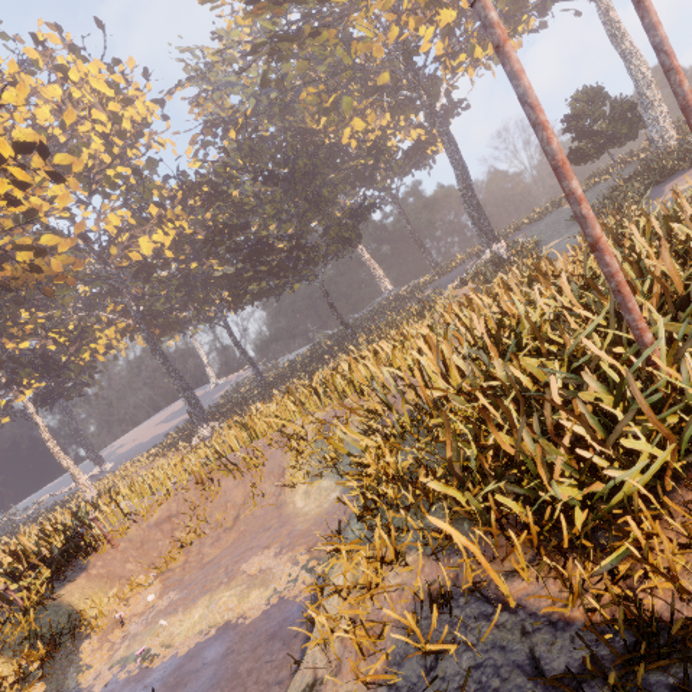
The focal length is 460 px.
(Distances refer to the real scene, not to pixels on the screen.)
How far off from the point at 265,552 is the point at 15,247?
21.2m

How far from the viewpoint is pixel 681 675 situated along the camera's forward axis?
2.40 metres

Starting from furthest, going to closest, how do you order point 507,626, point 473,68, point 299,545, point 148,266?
point 148,266 > point 473,68 > point 299,545 > point 507,626

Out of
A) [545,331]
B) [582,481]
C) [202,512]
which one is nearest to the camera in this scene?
[582,481]

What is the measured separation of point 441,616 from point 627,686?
6.02ft

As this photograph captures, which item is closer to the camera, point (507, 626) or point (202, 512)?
point (507, 626)

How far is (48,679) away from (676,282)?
1236cm

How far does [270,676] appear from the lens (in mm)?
5720

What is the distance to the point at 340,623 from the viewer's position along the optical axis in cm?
481

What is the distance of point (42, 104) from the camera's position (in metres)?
38.4

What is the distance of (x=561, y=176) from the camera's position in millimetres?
4328

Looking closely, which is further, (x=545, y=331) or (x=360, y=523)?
(x=545, y=331)

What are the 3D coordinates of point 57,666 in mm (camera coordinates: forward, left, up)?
(9306, 5548, -6262)

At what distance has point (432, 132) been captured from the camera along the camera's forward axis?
159ft

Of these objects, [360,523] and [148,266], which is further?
[148,266]

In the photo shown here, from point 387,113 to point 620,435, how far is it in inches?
1910

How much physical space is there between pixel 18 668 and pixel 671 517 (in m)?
11.7

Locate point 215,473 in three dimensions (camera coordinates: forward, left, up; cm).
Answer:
(1367, 368, -373)

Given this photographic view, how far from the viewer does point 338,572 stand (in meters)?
5.34

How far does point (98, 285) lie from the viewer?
42392 mm

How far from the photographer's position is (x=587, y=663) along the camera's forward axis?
238cm

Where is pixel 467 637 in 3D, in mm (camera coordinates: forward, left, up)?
(3676, -1025, -2449)

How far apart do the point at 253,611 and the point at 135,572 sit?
529 cm
